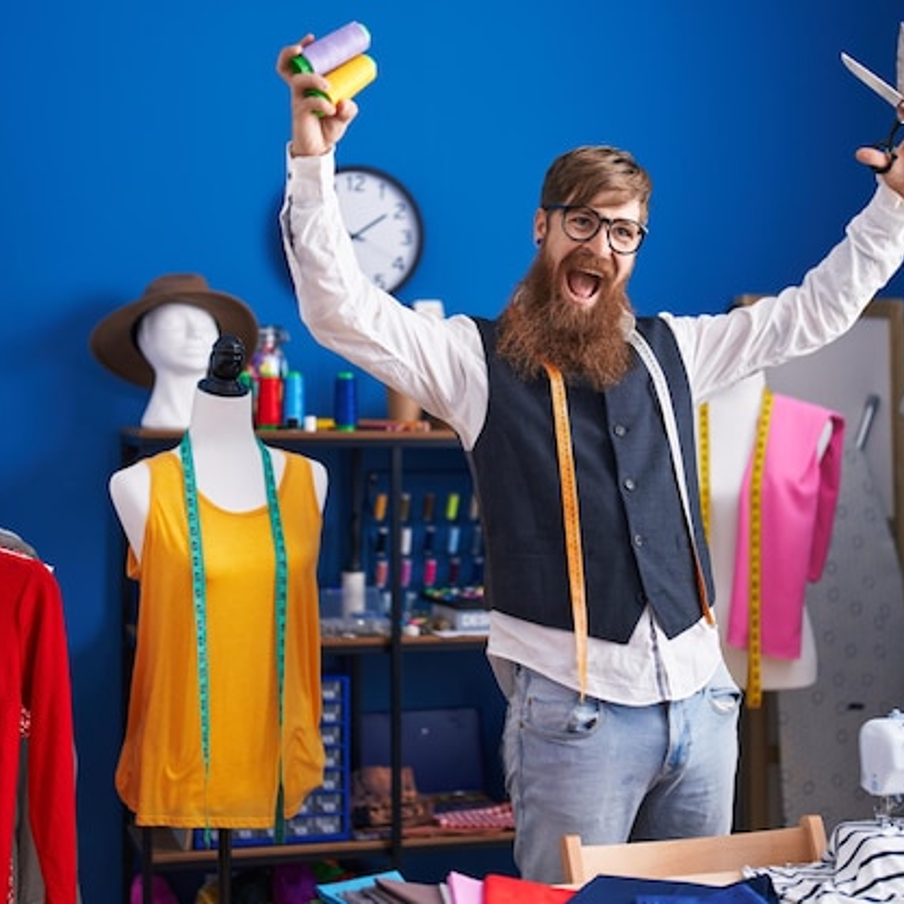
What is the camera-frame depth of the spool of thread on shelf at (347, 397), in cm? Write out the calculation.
Edges: (345, 371), (345, 430)
Actual span across the view ≈ 15.4 cm
Span in the image = 430 − 371 = 59 px
Focal length ≈ 1630 px
Distance = focal length × actual span ÷ span in the image = 1630 × 15.4 ÷ 59 = 425.5 cm
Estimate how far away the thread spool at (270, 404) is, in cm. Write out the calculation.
Edges: (269, 376), (268, 427)
Actual span across the view ≈ 13.1 cm
Span in the image = √((269 − 268)² + (427 − 376)²) = 51 px
Distance = focal length × actual span ÷ span in the image = 1630 × 13.1 ÷ 51 = 418.7 cm
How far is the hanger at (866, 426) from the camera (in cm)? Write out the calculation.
Edges: (876, 393), (857, 450)
Actual span across the view ≈ 17.9 cm
Span in the image = √((876 − 857)² + (450 − 393)²) = 60 px
Distance = focal length × actual span ÷ span in the image = 1630 × 17.9 ÷ 60 = 486.3 cm
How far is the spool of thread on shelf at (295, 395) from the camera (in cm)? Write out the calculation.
Edges: (294, 369), (294, 428)
Actual span across the view ≈ 15.1 cm
Span in the image = 428 − 369 = 59 px
Distance = focal length × actual span ÷ span in the image = 1630 × 15.1 ÷ 59 = 417.2 cm
